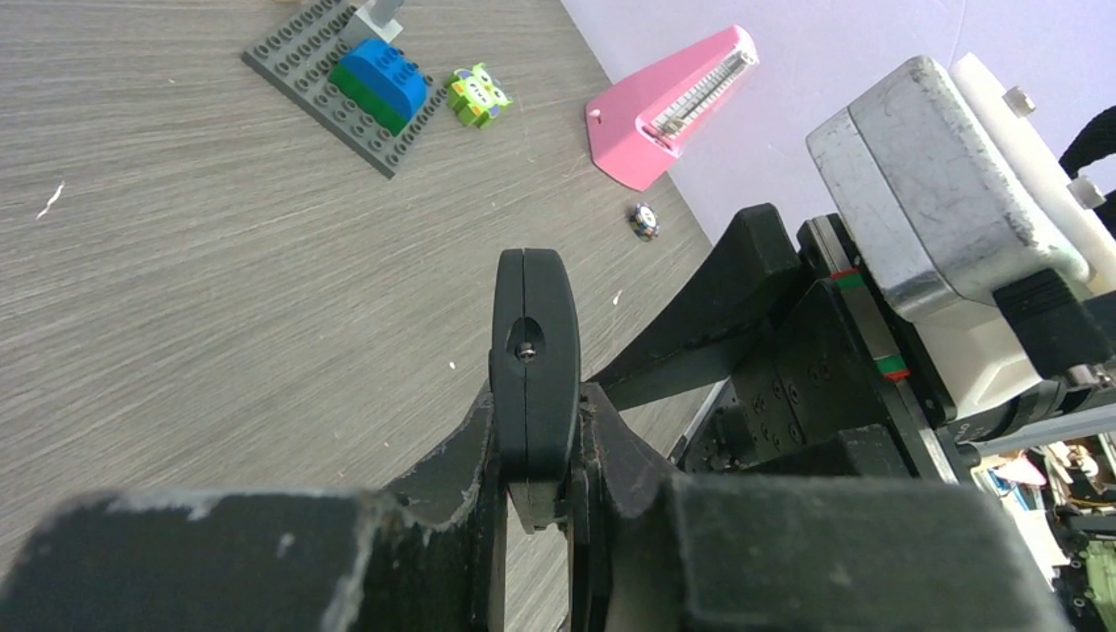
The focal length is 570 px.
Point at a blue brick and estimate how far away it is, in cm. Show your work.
Position in the image: (382, 69)
Edge pixels: (373, 92), (403, 58)
Apparent size = sqrt((403 - 373)**2 + (92 - 58)**2) = 45 px
Actual size ~ 3.6 cm
Depth = focal length * actual size / apparent size = 570 * 3.6 / 45 = 45.6 cm
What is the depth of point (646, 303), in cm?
63.4
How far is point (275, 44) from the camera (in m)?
0.410
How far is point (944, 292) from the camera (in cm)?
9.2
